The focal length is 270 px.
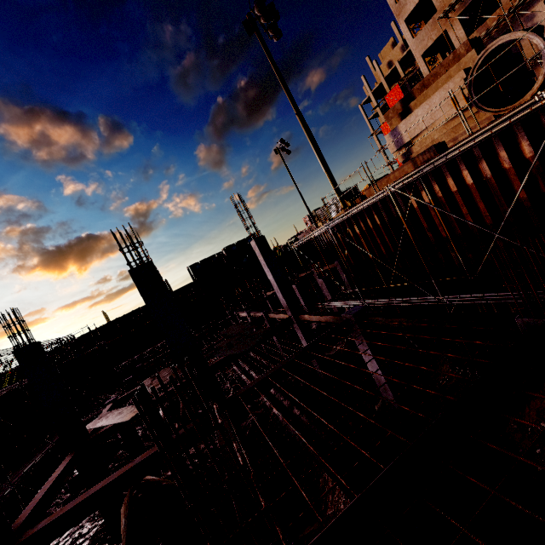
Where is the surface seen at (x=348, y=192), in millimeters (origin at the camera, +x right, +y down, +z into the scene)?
(7621, -7962, 27250)

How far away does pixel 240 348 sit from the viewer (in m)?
11.9

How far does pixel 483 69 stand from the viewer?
273 inches

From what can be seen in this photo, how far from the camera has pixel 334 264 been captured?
2712 centimetres

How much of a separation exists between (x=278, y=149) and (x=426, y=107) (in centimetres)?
2276

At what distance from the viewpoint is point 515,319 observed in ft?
14.1

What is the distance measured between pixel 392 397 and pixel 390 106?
6505 centimetres

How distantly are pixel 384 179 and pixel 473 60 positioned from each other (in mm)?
4818

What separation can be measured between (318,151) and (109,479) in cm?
1499

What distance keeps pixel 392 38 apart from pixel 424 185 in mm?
73402

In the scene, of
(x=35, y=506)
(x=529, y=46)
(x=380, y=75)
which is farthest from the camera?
(x=380, y=75)

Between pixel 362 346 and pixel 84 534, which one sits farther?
pixel 84 534

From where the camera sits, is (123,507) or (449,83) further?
(449,83)

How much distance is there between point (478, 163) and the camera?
778cm

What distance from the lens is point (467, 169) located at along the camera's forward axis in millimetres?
7977

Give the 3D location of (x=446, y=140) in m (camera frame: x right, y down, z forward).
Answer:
(7.21, -5.48, 11.28)

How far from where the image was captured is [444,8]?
2539 centimetres

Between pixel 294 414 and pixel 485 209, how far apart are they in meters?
8.88

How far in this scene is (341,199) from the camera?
1434cm

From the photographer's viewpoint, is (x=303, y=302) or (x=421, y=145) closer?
(x=421, y=145)

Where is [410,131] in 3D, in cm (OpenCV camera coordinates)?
(620, -632, 1222)

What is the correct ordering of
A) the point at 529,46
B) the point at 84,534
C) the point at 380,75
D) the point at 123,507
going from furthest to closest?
the point at 380,75 > the point at 529,46 > the point at 84,534 > the point at 123,507

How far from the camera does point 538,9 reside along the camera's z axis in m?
20.7
